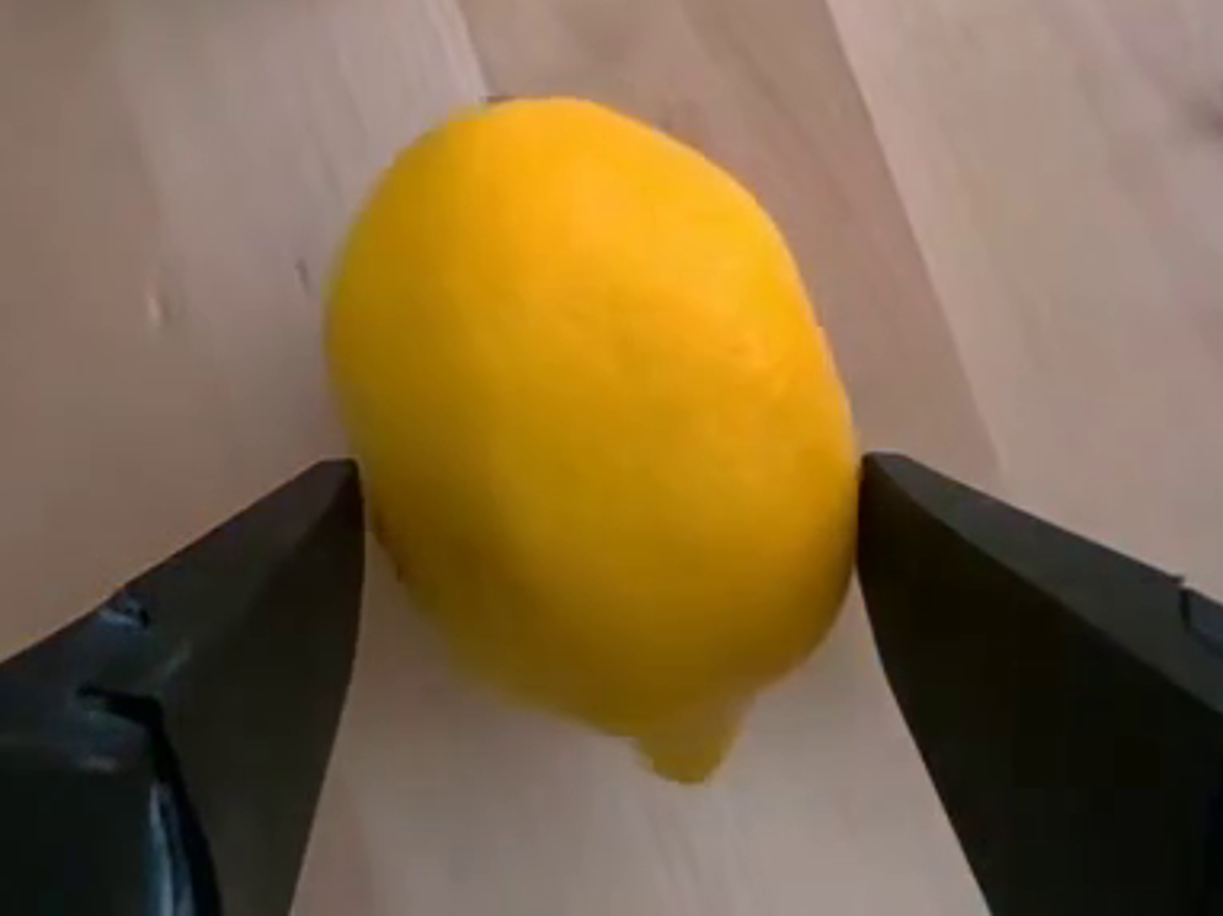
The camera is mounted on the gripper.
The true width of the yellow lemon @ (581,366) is 5.8 cm.
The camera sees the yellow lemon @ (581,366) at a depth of 9.3 cm.
